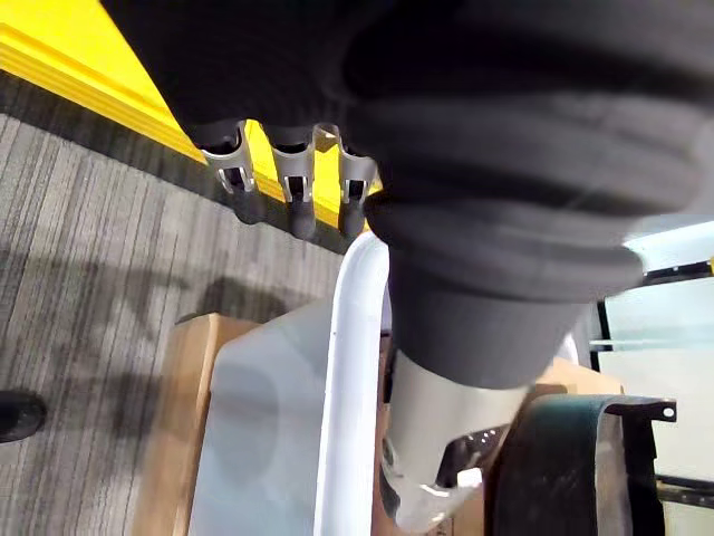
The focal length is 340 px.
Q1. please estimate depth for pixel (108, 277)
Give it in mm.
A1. Around 534mm

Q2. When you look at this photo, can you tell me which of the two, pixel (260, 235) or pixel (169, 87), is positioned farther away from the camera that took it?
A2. Pixel (260, 235)

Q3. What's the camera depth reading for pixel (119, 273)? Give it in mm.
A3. Around 546mm

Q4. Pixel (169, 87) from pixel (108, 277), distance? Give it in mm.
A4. Around 587mm

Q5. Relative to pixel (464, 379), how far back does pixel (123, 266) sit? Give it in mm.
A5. Around 486mm

